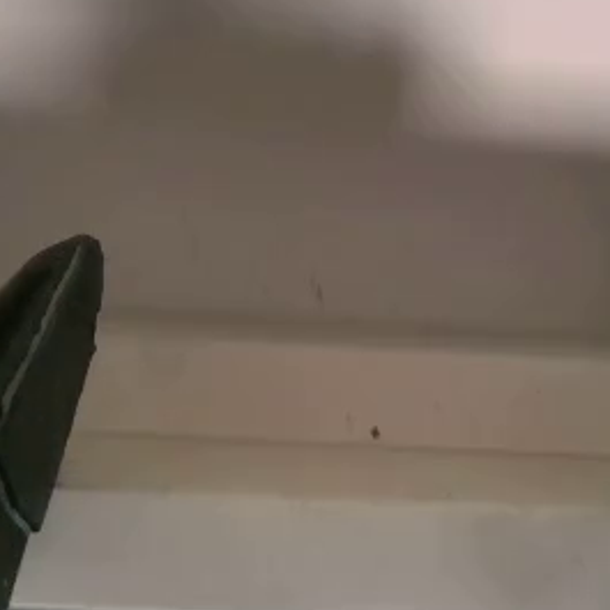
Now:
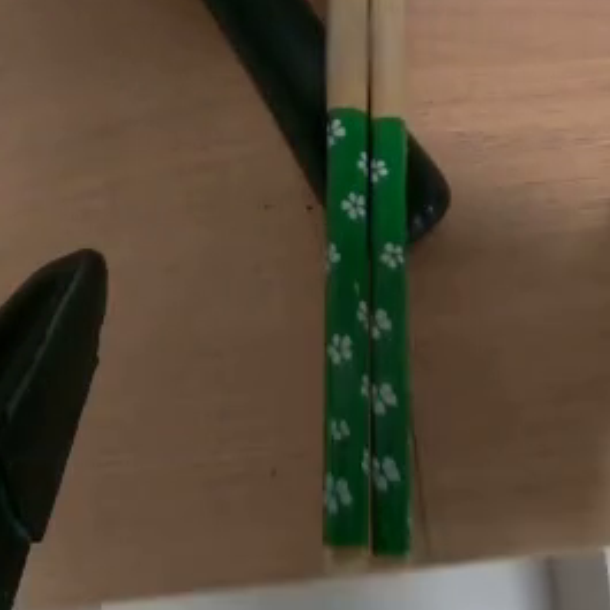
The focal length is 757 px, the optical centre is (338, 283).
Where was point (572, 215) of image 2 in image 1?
out of view
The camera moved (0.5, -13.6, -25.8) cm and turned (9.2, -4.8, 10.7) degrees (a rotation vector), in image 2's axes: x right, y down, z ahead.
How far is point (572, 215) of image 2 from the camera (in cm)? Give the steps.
In image 1: out of view, so can't triangulate
Depth ~ 15.2 cm
